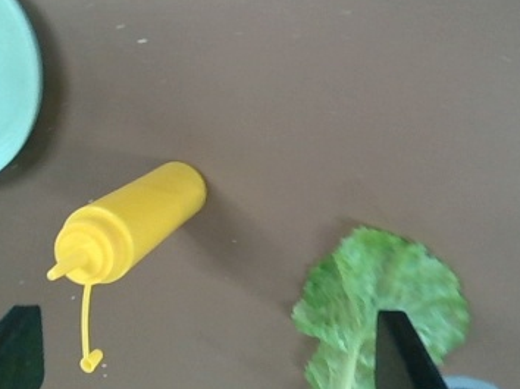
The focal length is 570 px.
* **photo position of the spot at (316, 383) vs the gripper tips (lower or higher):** lower
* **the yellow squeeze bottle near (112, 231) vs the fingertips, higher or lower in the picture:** higher
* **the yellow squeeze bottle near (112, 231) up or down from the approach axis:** down
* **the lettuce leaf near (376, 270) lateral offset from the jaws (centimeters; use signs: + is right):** 10.3
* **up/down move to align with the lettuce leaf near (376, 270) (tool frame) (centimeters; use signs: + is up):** -8.0
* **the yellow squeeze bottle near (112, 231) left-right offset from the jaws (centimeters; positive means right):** -6.8
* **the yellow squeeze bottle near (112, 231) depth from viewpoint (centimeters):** 32.7
